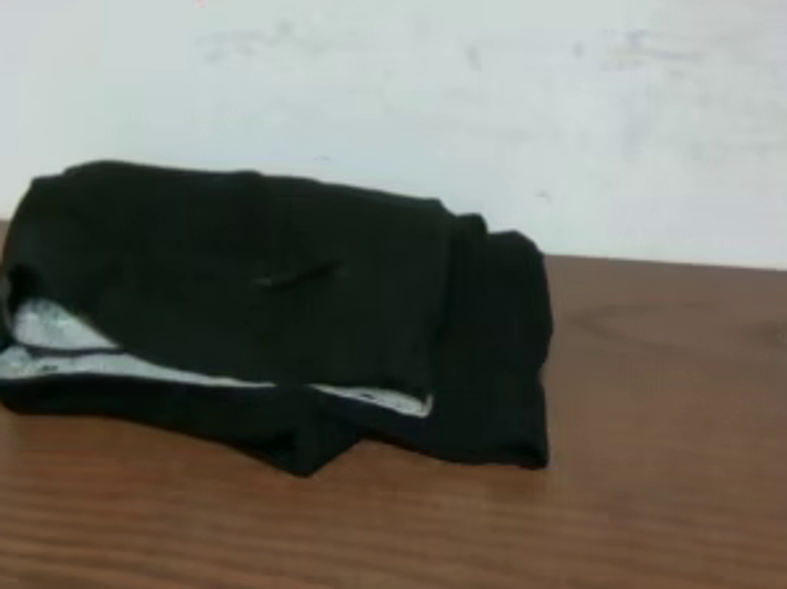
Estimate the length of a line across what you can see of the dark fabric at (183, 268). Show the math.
Physical span ≈ 21.4 cm
Edges: (6, 248), (443, 299)
Span in pixels = √((443 − 6)² + (299 − 248)²) = 440 px
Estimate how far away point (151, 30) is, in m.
0.55
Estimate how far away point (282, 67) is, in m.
0.56
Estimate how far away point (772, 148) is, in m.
0.57
